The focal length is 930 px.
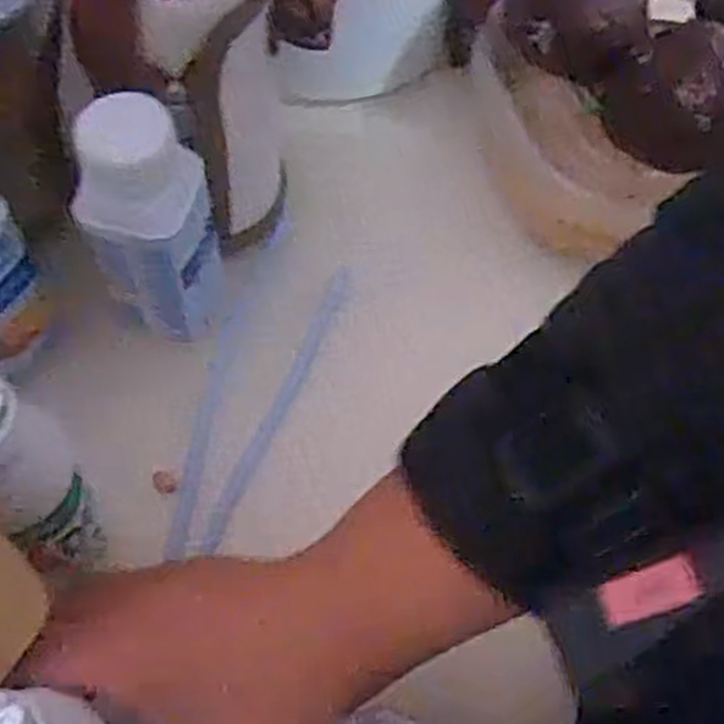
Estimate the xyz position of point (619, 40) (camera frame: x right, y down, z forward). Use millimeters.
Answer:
(125, -156, 459)

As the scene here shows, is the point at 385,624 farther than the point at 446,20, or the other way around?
the point at 446,20

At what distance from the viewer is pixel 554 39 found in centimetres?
46.0

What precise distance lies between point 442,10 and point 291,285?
0.177 m

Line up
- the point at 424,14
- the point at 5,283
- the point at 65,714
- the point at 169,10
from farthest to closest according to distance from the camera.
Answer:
the point at 424,14 > the point at 5,283 > the point at 169,10 > the point at 65,714

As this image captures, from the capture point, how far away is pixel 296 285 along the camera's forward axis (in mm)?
499

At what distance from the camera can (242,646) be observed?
319 millimetres

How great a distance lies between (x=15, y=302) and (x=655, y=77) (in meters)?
0.310

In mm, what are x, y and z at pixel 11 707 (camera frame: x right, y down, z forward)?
(-98, 97, 258)

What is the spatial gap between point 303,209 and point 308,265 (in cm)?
3.2

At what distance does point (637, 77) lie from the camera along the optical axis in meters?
0.435

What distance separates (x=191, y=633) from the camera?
32.3cm

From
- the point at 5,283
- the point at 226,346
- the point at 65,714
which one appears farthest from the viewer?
the point at 226,346

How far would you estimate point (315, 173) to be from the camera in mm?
521

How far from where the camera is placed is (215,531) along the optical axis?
435mm

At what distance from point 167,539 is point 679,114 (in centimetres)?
30.1

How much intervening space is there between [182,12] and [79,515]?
0.206 m

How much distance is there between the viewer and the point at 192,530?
1.410 ft

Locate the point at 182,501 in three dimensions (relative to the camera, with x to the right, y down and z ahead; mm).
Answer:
(-85, 66, 437)

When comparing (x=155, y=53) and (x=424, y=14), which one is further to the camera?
(x=424, y=14)

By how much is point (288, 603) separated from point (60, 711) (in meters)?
0.081

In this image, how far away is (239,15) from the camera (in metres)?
0.382
